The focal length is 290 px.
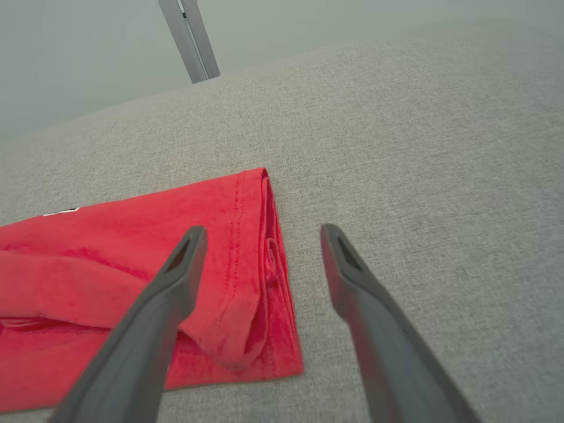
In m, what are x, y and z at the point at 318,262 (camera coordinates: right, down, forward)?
(0.019, 0.028, 0.161)

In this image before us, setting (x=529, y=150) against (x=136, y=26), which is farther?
(x=136, y=26)

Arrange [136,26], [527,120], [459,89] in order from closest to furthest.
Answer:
[527,120] → [459,89] → [136,26]

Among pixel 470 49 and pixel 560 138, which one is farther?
pixel 470 49

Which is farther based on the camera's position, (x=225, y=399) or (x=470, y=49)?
(x=470, y=49)

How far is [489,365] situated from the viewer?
0.403ft

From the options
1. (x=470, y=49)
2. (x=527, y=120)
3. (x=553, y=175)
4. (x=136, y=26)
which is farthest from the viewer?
(x=136, y=26)

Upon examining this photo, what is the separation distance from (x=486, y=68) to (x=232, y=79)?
10.13 inches

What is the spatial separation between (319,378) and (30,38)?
0.842 meters

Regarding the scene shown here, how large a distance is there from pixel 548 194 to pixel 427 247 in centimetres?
7.6

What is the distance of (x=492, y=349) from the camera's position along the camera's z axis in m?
0.126

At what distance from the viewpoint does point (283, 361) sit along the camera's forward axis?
12.9 centimetres

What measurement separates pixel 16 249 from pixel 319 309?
0.711ft

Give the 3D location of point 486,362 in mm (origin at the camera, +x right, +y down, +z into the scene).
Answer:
(83, 61, 124)

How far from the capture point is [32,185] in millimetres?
265

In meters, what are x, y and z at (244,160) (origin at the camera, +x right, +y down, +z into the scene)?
(-0.029, -0.040, 0.225)

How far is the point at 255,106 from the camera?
0.919ft

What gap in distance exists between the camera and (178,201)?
0.619 feet

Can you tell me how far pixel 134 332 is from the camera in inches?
2.49

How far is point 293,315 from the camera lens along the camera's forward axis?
143 mm

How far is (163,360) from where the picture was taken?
6.9cm

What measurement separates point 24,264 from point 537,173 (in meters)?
0.314

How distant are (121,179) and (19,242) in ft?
0.288
